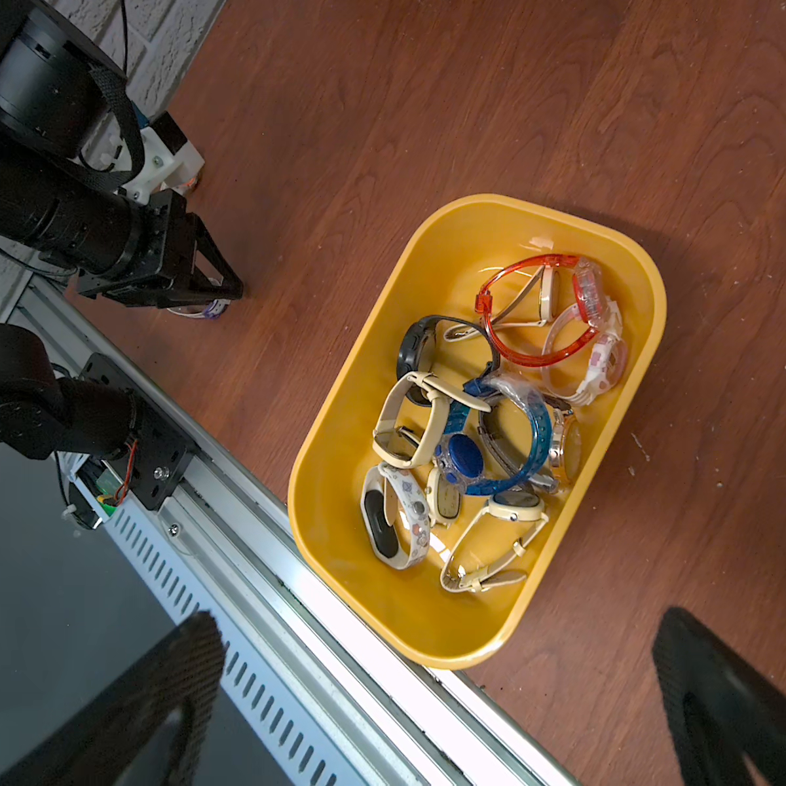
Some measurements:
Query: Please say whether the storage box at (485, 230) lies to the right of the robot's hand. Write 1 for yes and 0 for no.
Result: 1
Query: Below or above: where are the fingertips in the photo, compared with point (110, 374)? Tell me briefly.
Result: The fingertips appear below point (110, 374) in the photo.
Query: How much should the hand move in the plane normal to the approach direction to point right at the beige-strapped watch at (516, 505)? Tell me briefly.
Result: Move 4.3 cm to the right and 8.8 cm down.
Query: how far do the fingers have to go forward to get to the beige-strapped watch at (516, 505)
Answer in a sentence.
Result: The gripper's remaining advance to be level with the beige-strapped watch at (516, 505) is 14.3 cm.
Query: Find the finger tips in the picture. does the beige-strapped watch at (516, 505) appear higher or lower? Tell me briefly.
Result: The beige-strapped watch at (516, 505) is higher in the picture.
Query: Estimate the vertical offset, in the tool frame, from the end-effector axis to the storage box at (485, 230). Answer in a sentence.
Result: According to the wrist camera, the storage box at (485, 230) sits relative to the claw's center line at 4.2 cm up.
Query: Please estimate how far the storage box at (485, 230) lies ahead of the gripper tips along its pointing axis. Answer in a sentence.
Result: The approach-axis offset between the TCP and the storage box at (485, 230) is 25.0 cm.
